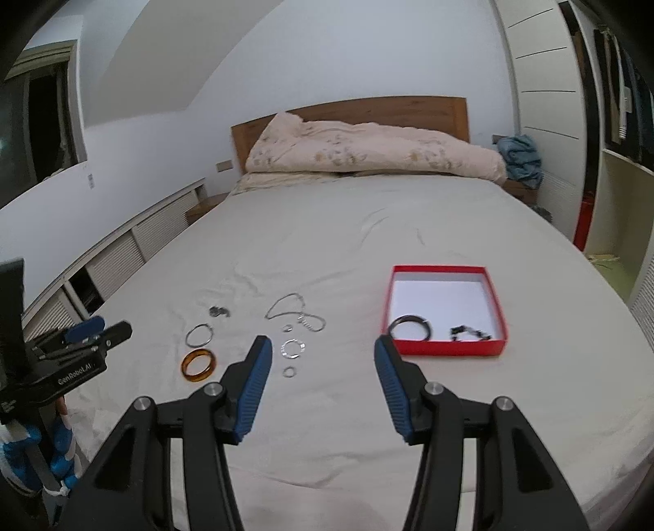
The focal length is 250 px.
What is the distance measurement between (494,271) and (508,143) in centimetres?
145.9

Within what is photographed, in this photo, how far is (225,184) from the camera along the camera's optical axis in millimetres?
2043

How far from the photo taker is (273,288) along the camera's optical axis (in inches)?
22.73

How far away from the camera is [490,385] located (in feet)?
0.909

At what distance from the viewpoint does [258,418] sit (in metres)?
0.309

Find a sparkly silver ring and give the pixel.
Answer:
(292, 349)

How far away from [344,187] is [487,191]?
72.1 cm

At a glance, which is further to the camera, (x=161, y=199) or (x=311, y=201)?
(x=161, y=199)

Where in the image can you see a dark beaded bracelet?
(471,330)

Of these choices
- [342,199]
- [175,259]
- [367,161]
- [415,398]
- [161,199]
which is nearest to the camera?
[415,398]

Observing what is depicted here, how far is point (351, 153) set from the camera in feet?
4.276

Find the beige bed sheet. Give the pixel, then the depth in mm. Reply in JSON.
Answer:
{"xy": [341, 422], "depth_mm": 291}

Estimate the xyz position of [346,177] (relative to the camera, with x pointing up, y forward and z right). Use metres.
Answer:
(0.578, 1.414, 0.137)

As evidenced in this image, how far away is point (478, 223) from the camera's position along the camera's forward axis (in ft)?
2.269

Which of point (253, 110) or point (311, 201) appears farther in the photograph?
point (253, 110)

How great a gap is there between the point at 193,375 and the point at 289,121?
172.1 cm

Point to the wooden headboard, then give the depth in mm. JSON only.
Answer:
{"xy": [368, 106], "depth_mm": 1460}

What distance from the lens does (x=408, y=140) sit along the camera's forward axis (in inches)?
50.12

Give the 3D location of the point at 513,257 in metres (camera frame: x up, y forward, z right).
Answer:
(0.044, 0.514, 0.491)

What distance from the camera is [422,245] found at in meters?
0.632

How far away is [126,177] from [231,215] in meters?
0.911

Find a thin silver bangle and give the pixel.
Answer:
(199, 335)

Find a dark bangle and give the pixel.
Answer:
[410, 328]
